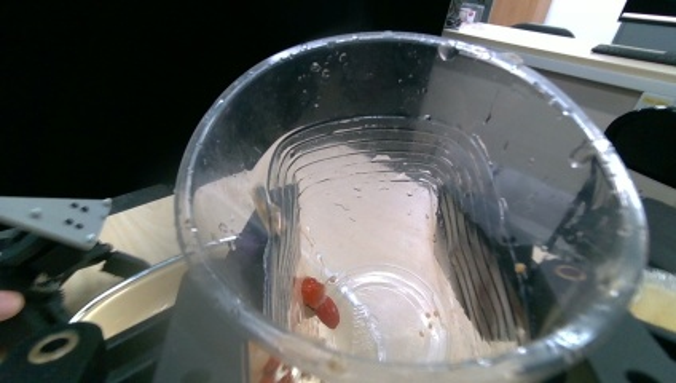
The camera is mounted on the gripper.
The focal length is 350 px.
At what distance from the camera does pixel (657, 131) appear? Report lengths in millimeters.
Depth: 750mm.
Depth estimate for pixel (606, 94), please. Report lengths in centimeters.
Its depth is about 130cm.
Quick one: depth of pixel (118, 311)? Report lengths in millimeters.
Around 199mm.
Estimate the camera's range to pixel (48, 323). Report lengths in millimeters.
It's 244mm away.
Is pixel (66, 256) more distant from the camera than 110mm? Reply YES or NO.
YES.
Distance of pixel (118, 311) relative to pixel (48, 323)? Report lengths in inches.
I'd say 4in.
